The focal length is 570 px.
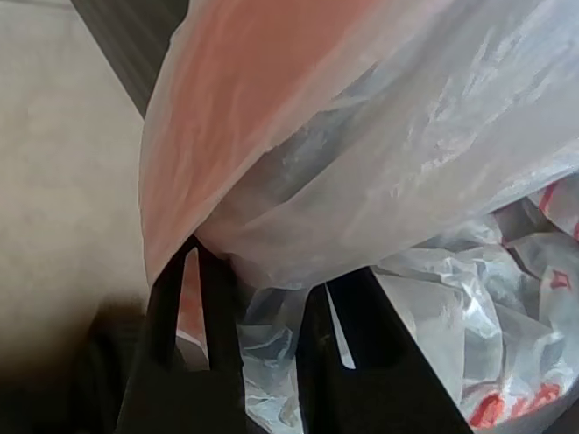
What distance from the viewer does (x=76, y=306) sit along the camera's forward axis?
19.84 inches

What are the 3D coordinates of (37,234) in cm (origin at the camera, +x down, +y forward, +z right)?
(1.4, 43.7, -20.5)

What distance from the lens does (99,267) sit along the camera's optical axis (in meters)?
0.487

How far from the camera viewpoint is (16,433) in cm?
42.0

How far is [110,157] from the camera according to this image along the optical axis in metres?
0.425

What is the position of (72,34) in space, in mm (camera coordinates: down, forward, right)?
(-119, 354, -142)

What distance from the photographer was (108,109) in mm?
400

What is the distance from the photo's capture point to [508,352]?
178 millimetres

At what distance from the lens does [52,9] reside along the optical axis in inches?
13.29

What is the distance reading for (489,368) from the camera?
175mm

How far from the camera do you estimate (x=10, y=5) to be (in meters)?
0.325

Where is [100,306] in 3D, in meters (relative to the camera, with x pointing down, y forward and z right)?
(0.085, 0.516, -0.179)
